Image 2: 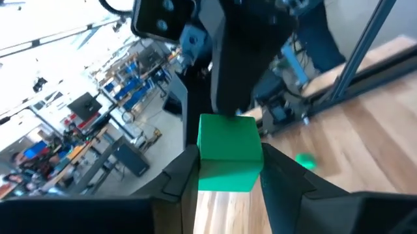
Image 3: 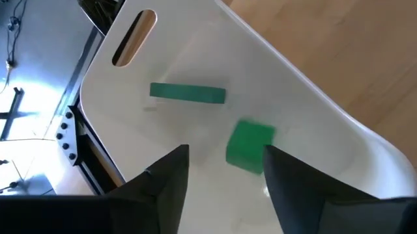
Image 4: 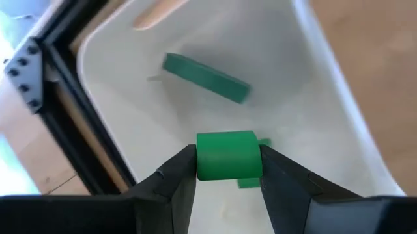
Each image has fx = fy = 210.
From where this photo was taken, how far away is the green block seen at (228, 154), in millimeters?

96 millimetres

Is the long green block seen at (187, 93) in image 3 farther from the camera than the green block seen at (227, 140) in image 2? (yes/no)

yes

